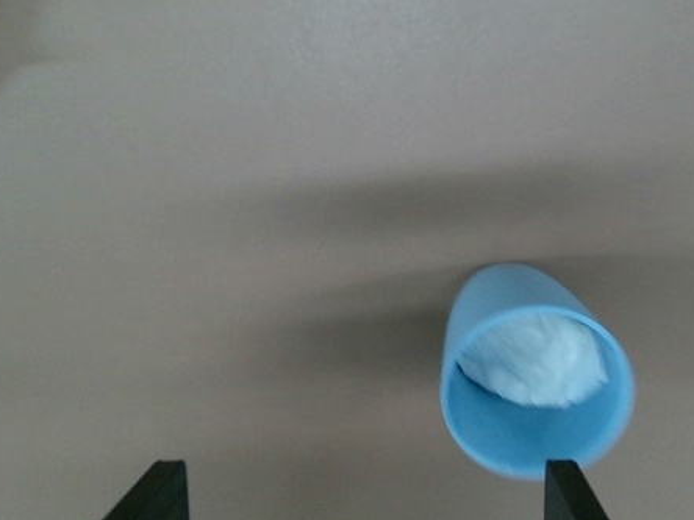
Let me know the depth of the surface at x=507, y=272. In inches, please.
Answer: 12.5 in.
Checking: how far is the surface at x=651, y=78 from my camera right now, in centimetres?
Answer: 29.9 cm.
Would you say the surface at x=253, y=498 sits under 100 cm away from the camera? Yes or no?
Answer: Yes.
